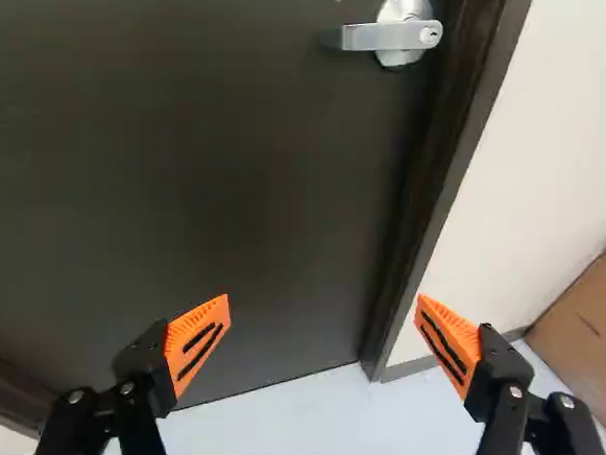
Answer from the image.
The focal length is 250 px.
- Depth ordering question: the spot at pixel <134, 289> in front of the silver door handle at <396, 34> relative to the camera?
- no
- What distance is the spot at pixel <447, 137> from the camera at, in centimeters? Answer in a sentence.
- In camera coordinates, the spot at pixel <447, 137> has a depth of 39.5 cm.
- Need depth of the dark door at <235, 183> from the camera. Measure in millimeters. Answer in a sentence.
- The dark door at <235, 183> sits 441 mm from the camera.
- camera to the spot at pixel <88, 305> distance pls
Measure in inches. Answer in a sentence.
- The depth of the spot at pixel <88, 305> is 20.9 in.
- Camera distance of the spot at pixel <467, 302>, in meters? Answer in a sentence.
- The range from the camera to the spot at pixel <467, 302> is 0.745 m.
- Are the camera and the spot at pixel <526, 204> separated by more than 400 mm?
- yes
